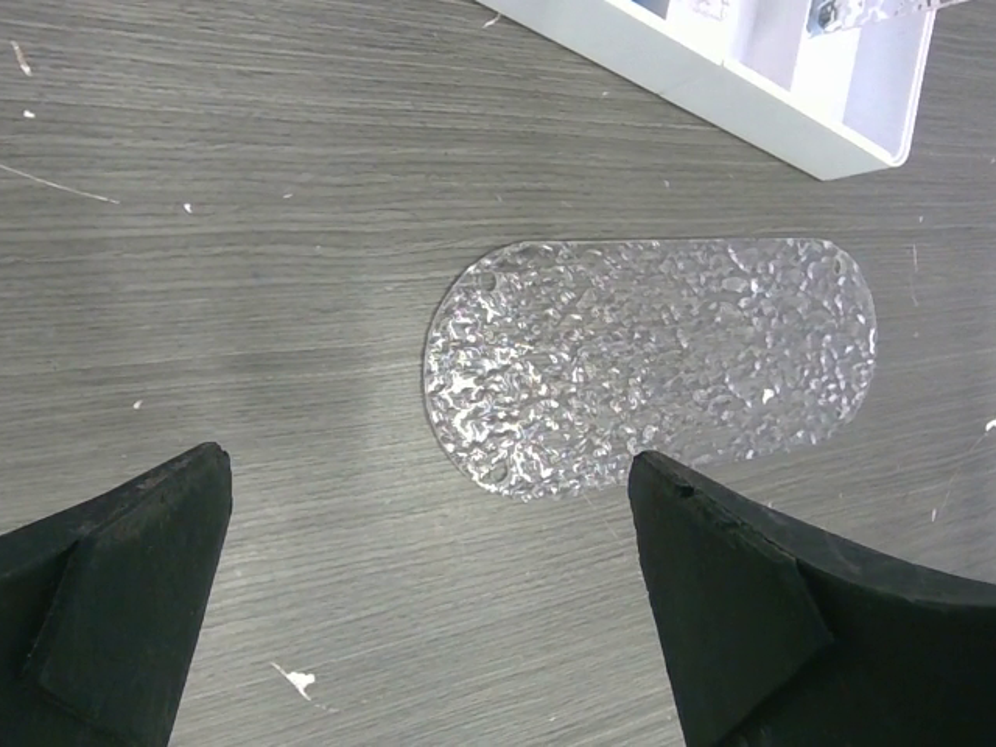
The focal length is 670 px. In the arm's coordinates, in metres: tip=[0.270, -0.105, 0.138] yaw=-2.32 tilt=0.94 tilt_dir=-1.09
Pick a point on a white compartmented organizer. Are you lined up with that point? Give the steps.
White compartmented organizer: at (693, 55)
Going straight down, the gripper lands at: (297, 420)
Offset right in the image ≈ 0.160 m
Offset up in the image ≈ 0.154 m
Image right, in the arm's axes = (cos(yaw), sin(yaw)) = (cos(-2.32), sin(-2.32)) = (-0.681, -0.732)
Image up, in the arm's axes = (-sin(yaw), cos(yaw)) = (0.732, -0.681)
Move = offset right * image right + offset up * image up = 0.160 * (-0.681, -0.732) + 0.154 * (0.732, -0.681) = (0.004, -0.222) m
Goal = tip + move = (0.270, -0.105) + (0.004, -0.222) = (0.274, -0.327) m
Distance to move = sqrt(0.004^2 + (-0.222)^2) = 0.222 m
Lined up (within 0.02 m)? 0.222 >= 0.02, so no
